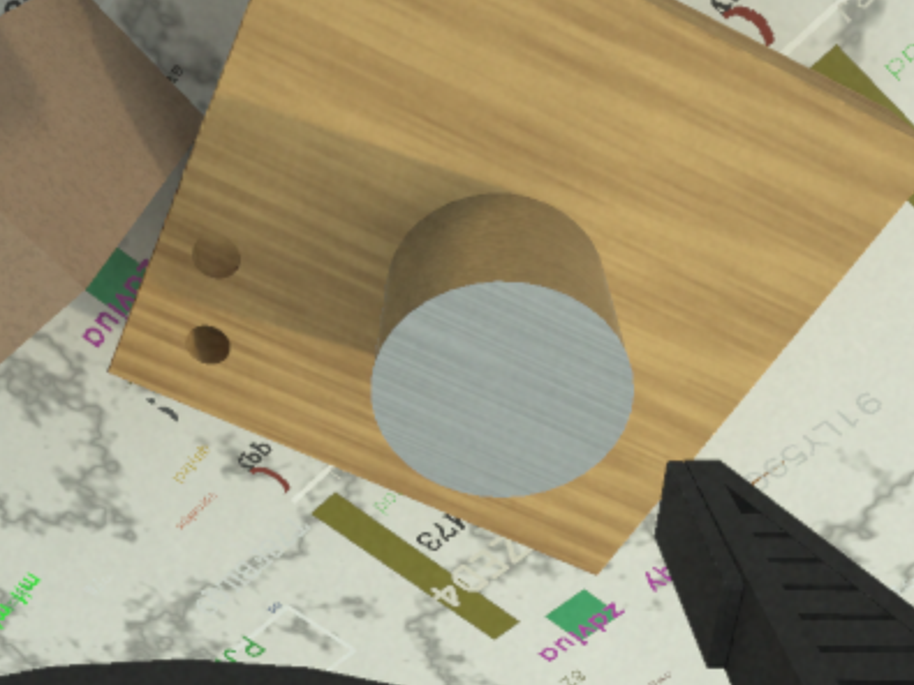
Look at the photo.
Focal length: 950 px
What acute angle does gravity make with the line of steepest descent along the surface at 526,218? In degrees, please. 0 degrees
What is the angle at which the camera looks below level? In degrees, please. 58 degrees
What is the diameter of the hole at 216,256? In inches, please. 0.4 inches
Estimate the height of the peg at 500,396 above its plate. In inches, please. 1.6 inches
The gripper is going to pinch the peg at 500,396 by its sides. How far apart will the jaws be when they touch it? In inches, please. 1.9 inches
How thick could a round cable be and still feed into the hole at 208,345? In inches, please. 0.4 inches
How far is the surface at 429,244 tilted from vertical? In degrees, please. 0 degrees
